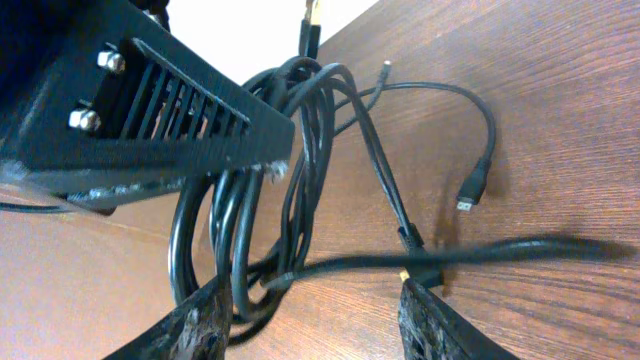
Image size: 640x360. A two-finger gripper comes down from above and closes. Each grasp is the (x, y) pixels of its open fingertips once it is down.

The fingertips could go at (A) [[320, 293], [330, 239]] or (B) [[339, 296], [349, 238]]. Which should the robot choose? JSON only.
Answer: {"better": "B", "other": "off_balance"}

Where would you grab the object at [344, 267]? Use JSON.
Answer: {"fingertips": [[348, 246], [367, 286]]}

